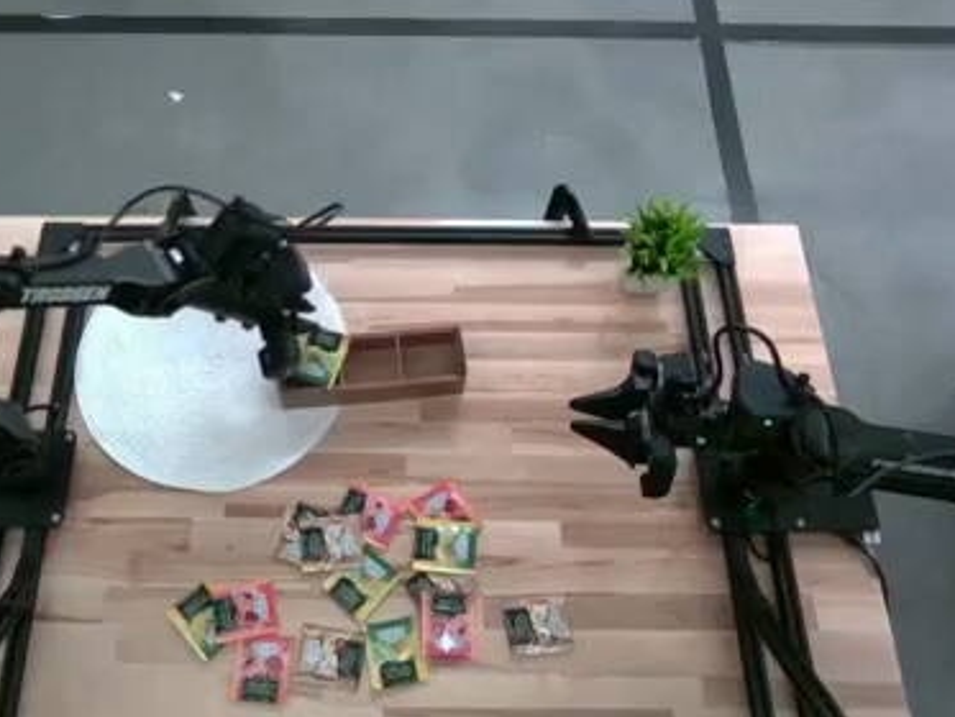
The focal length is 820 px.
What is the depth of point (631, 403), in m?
0.925
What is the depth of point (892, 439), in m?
0.847
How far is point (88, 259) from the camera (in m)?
0.789
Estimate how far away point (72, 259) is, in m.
0.777
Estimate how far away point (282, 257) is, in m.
0.936
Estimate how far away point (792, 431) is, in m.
0.832
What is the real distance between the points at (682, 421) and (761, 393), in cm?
8.9
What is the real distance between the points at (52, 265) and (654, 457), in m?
0.610
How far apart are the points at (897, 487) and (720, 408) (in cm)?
23.0
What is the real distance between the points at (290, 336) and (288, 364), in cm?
3.3
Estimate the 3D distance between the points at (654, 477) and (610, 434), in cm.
7.4
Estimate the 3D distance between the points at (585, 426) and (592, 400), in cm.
4.4
